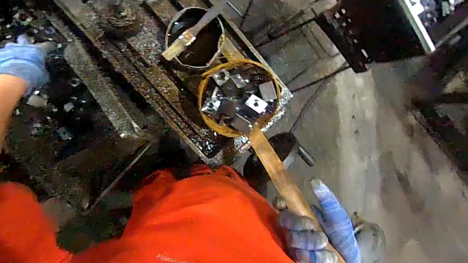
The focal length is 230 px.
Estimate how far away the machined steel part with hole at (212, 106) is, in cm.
39.8
